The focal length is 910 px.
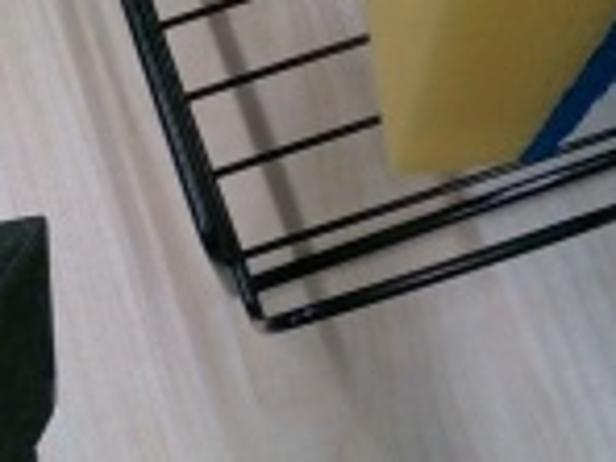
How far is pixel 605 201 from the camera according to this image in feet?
0.71

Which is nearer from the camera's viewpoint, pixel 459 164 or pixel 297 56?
pixel 459 164

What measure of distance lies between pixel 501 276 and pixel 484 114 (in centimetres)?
6.7

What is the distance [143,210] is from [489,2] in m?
0.12

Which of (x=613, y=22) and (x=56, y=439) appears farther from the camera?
(x=56, y=439)

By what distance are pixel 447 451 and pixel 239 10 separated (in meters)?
0.12

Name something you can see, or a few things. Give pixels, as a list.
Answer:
- wire rack (239, 122)

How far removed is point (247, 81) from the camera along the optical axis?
21.4cm

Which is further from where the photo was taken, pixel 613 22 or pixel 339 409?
pixel 339 409

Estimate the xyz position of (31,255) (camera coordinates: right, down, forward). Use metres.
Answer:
(-0.028, 0.002, 0.092)

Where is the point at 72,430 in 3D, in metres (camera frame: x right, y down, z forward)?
(-0.052, 0.044, 0.201)

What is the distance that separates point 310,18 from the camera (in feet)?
0.75

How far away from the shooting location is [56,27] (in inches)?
8.95

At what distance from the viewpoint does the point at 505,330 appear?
0.679 ft

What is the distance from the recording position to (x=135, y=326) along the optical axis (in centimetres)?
20.7

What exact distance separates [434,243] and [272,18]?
0.231 ft

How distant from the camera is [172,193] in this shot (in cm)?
21.5

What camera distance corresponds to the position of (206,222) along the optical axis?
0.17m
